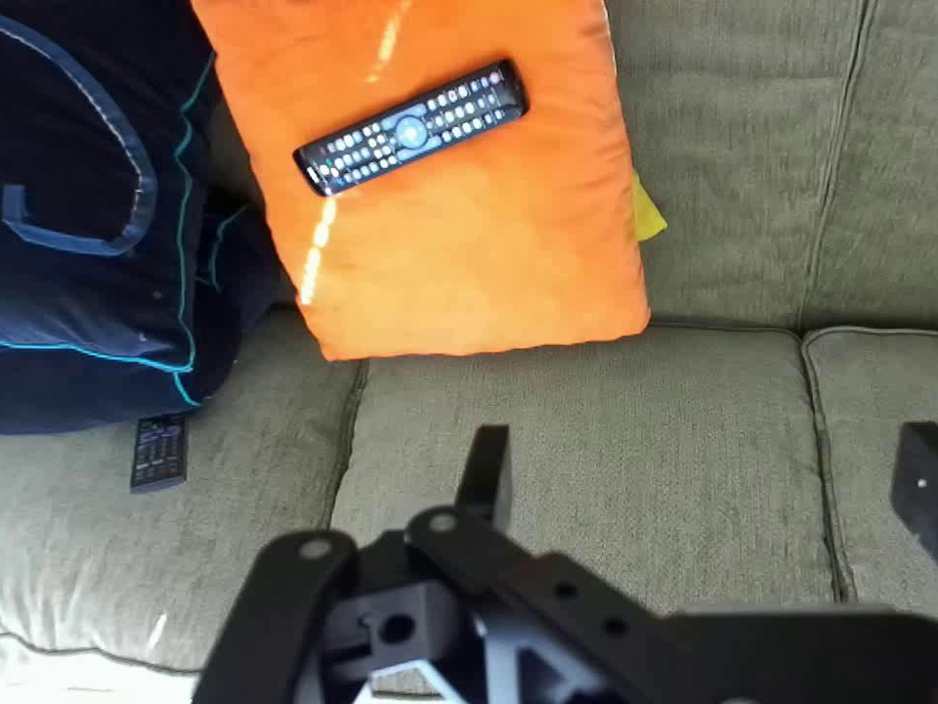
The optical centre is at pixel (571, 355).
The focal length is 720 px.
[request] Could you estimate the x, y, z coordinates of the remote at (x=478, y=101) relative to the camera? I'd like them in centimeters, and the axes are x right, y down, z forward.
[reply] (-8.0, -21.8, 61.1)
